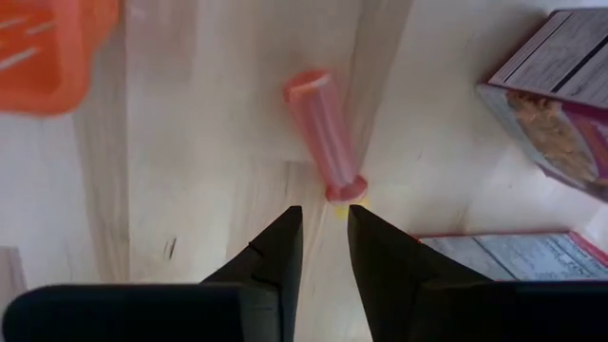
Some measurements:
**Question:** Does the straight-line distance between the gripper's fingertips and the small pink tube exceed 7 centimetres?
A: No
B: Yes
**Answer:** A

**Question:** Is a rightward move of the pink box at (560, 95) required to bring it in line with the stationary gripper?
A: Yes
B: No
**Answer:** B

**Question:** Which vertical direction in image space increases the gripper's clearance from the pink box at (560, 95)?
A: down
B: up
**Answer:** A

